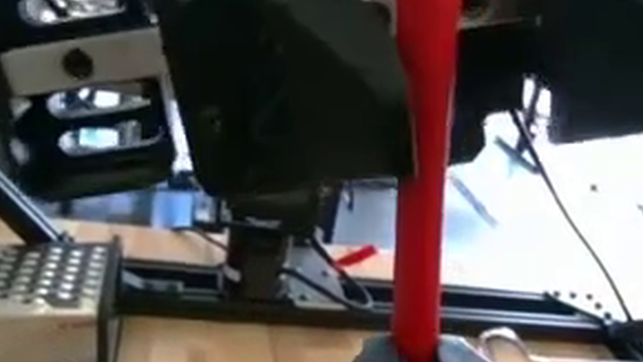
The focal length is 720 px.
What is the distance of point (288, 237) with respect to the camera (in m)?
0.64

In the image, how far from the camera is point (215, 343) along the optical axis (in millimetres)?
602

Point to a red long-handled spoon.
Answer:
[427,124]

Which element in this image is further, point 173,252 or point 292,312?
point 173,252

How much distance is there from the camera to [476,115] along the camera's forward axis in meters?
0.17

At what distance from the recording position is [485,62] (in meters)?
0.16

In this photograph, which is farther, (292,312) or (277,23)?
(292,312)

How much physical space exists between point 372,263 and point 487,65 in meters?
0.63

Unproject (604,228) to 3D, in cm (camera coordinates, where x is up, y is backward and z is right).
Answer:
(-26.0, -385.9, 154.9)

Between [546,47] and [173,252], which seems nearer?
[546,47]

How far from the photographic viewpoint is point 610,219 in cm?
405.7

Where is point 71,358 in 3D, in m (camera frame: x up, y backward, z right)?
(-0.122, -0.490, -0.170)

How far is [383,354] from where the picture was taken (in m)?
0.10

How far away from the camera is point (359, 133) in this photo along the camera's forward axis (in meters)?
0.09

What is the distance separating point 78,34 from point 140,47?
14mm

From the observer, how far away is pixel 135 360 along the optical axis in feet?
1.83

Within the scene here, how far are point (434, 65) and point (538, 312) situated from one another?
0.70 m

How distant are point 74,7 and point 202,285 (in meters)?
0.53
